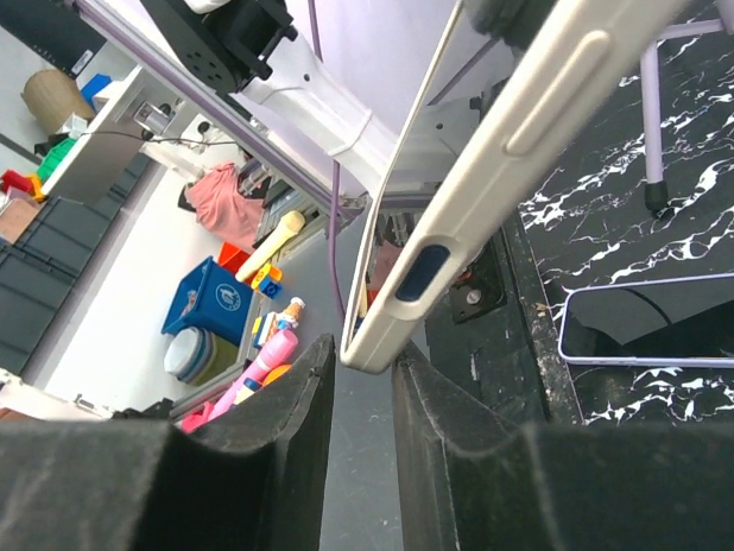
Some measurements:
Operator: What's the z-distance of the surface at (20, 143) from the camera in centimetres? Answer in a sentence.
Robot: The depth is 259.1 centimetres.
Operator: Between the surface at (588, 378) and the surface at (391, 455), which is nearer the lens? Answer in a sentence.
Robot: The surface at (588, 378) is closest.
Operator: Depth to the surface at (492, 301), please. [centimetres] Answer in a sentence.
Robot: The surface at (492, 301) sits about 53.4 centimetres away.
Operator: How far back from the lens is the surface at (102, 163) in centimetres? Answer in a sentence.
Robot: The camera is 91.2 centimetres from the surface at (102, 163).
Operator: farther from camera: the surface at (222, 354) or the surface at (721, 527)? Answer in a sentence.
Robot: The surface at (222, 354) is farther.
